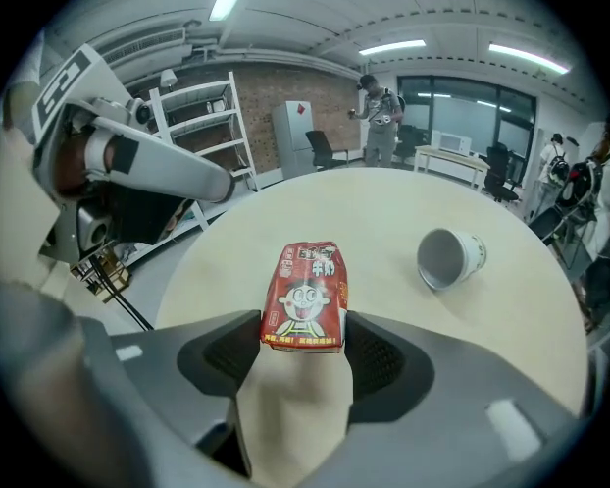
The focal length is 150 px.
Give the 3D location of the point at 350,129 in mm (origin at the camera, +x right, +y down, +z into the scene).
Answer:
(1298, -3260, 3495)

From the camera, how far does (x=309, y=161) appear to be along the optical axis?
8.503ft

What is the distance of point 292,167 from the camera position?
8.469 feet

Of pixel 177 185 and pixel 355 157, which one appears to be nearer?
pixel 177 185

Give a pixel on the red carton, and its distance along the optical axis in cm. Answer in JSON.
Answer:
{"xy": [304, 289], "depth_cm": 9.9}

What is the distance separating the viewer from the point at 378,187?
41.9cm

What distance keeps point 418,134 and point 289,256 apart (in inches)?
192.13

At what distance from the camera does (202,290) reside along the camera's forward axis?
0.20 meters

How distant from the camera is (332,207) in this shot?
34.2cm

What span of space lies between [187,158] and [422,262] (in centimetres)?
26.0

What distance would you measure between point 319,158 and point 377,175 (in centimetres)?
204.2

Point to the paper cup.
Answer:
[449, 256]

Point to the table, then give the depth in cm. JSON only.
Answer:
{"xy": [314, 195], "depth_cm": 41.3}

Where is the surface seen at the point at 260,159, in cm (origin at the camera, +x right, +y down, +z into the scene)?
(-85.9, -161.9, 256.3)

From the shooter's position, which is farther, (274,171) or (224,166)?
(274,171)

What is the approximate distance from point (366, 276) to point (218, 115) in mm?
2335

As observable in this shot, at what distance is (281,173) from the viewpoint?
9.683 ft

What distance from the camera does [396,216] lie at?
0.930ft

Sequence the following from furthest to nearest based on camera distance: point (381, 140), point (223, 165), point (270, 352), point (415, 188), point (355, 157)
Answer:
point (355, 157) → point (223, 165) → point (381, 140) → point (415, 188) → point (270, 352)

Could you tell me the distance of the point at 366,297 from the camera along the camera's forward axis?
0.16m
